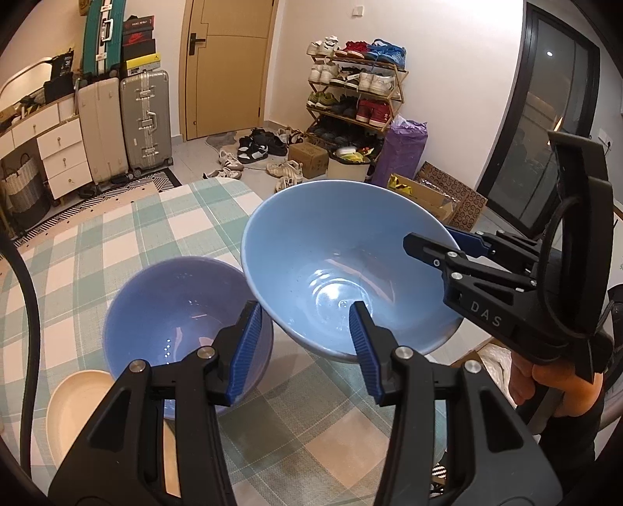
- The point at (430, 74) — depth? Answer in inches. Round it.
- Its depth is about 50 inches.
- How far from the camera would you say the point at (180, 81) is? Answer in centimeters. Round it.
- Around 172 centimeters.
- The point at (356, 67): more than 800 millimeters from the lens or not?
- Yep
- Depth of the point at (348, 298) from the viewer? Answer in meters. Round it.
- 0.20 meters, roughly.
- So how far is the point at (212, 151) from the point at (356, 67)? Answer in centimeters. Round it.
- ~149 centimeters
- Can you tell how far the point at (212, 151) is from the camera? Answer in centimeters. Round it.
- It's about 200 centimeters away.
